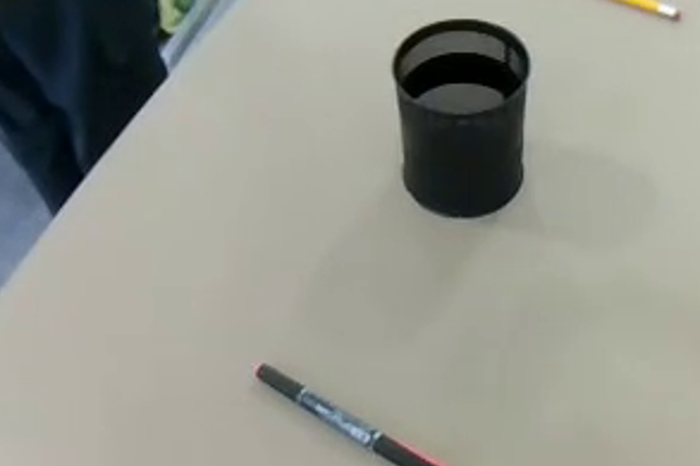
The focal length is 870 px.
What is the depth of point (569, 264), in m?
0.540
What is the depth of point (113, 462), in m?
0.502
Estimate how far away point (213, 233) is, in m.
0.576
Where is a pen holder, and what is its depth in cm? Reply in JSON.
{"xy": [459, 72], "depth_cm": 54.0}
